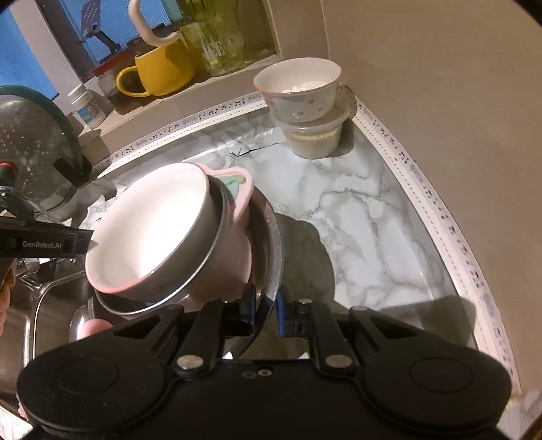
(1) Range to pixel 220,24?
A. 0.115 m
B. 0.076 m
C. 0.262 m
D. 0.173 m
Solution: C. 0.262 m
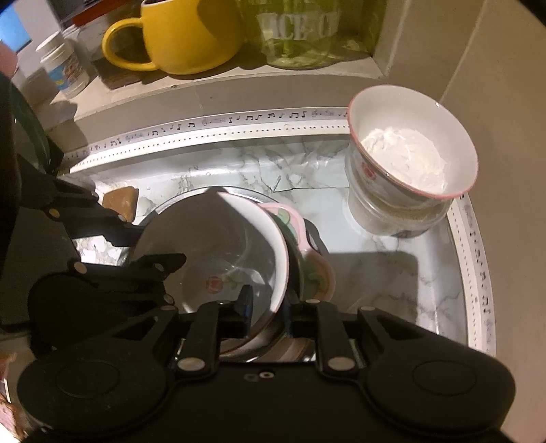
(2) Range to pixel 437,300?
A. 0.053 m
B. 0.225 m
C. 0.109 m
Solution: B. 0.225 m
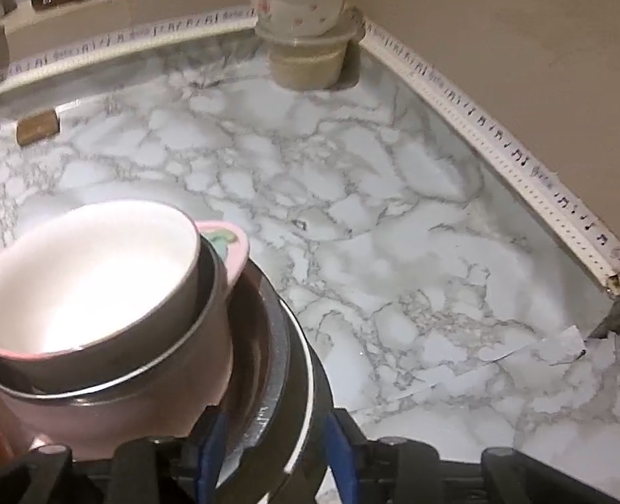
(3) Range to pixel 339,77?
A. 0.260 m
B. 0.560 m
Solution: B. 0.560 m
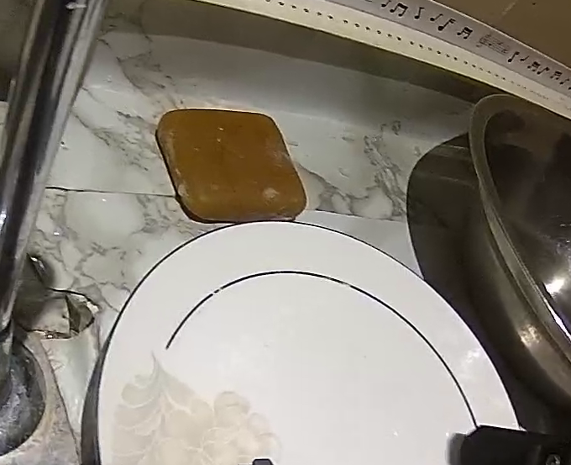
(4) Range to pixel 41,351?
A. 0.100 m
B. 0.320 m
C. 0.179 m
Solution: C. 0.179 m
